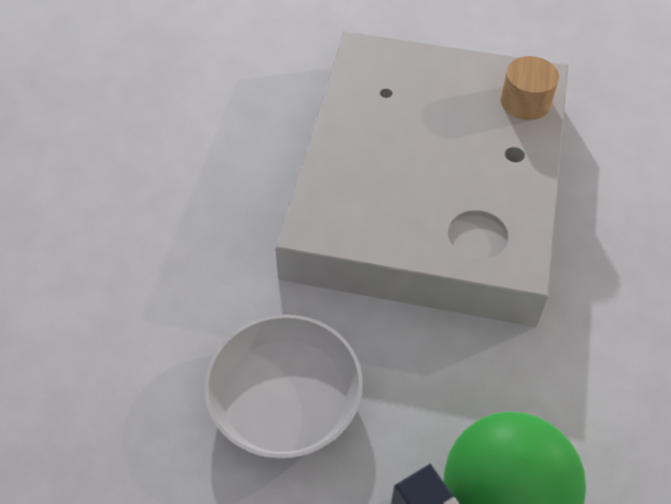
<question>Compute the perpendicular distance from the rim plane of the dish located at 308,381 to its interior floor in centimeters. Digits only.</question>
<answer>0.9</answer>
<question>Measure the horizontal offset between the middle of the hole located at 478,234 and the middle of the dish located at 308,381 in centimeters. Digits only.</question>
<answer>9.0</answer>
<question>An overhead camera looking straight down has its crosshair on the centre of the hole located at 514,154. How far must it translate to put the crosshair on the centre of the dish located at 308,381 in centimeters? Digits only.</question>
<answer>13.0</answer>
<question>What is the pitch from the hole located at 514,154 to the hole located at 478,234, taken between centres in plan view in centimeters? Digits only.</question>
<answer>4.3</answer>
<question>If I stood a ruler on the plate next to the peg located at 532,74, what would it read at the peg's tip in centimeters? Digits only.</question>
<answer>1.5</answer>
